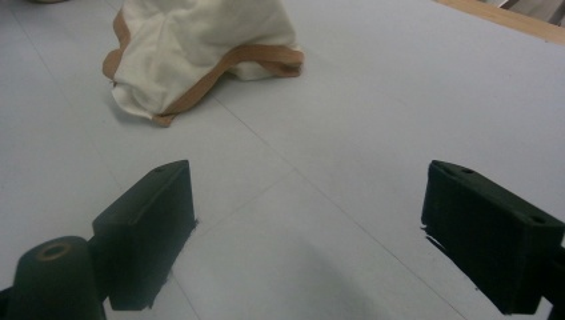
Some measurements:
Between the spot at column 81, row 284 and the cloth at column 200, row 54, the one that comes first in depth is the spot at column 81, row 284.
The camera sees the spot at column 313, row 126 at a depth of 21.7 cm.
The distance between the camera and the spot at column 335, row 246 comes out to 15.7 cm.
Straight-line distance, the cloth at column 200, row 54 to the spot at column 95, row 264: 17.9 cm.
